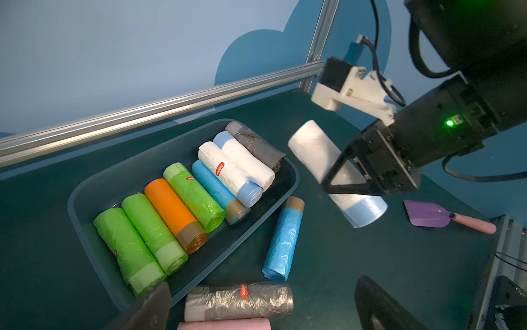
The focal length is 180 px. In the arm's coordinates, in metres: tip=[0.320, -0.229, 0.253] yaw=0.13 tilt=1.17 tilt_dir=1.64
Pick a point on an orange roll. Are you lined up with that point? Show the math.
Orange roll: at (187, 229)
Where the gripper would land, going straight down: (237, 321)
Gap right in the image ≈ -0.089 m
Gap up in the image ≈ 0.111 m
Image right, in the arm's axes = (cos(yaw), sin(yaw)) = (cos(0.13), sin(0.13)) = (0.992, 0.130)
Image up, in the arm's axes = (-sin(yaw), cos(yaw)) = (-0.130, 0.992)
Move = gap right × image right + gap up × image up = -0.089 × (0.992, 0.130) + 0.111 × (-0.130, 0.992) = (-0.103, 0.099) m
Goal = tip + move = (0.320, -0.229) + (-0.103, 0.099) = (0.217, -0.130) m
Distance to move = √((-0.103)² + 0.099²) = 0.143 m
Lined up (within 0.02 m)? 0.143 ≥ 0.02, so no
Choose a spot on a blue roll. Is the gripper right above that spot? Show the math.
Blue roll: at (279, 260)
Where the gripper would land, going straight down: (237, 321)
Gap right in the image ≈ 0.062 m
Gap up in the image ≈ 0.075 m
Image right, in the arm's axes = (cos(yaw), sin(yaw)) = (cos(0.13), sin(0.13)) = (0.992, 0.130)
Image up, in the arm's axes = (-sin(yaw), cos(yaw)) = (-0.130, 0.992)
Move = gap right × image right + gap up × image up = 0.062 × (0.992, 0.130) + 0.075 × (-0.130, 0.992) = (0.052, 0.082) m
Goal = tip + move = (0.320, -0.229) + (0.052, 0.082) = (0.372, -0.147) m
Distance to move = √(0.052² + 0.082²) = 0.097 m
Lined up (within 0.02 m)? 0.097 ≥ 0.02, so no
